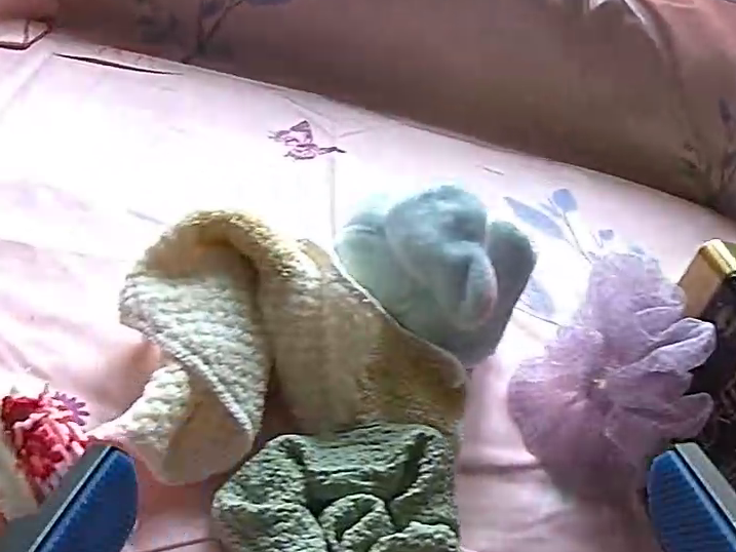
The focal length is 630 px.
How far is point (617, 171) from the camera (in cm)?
65.7
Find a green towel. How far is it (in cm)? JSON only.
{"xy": [338, 524], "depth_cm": 21.9}
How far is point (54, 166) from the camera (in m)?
0.34
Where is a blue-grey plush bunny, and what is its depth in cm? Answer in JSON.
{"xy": [447, 270], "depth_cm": 27.3}
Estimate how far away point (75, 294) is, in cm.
28.5
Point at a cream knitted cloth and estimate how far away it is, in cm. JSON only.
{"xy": [235, 302], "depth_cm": 26.0}
